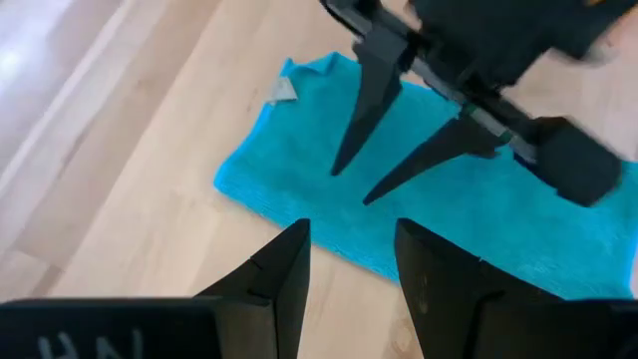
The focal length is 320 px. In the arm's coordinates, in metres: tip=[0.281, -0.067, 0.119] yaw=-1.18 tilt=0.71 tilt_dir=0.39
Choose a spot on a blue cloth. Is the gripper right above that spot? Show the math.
Blue cloth: pixel (298, 179)
Going straight down, the gripper lands at: (336, 273)
Error right in the image ≈ -0.028 m
Error up in the image ≈ 0.071 m
Image right, in the arm's axes = (cos(yaw), sin(yaw)) = (cos(-1.18), sin(-1.18)) = (0.381, -0.925)
Image up, in the arm's axes = (-sin(yaw), cos(yaw)) = (0.925, 0.381)
Move = error right · image right + error up · image up = -0.028 · (0.381, -0.925) + 0.071 · (0.925, 0.381) = (0.055, 0.053) m
Goal = tip + move = (0.281, -0.067) + (0.055, 0.053) = (0.336, -0.014) m
Length of the move = √(0.055² + 0.053²) = 0.076 m
Lined up (within 0.02 m)? 0.076 ≥ 0.02, so no
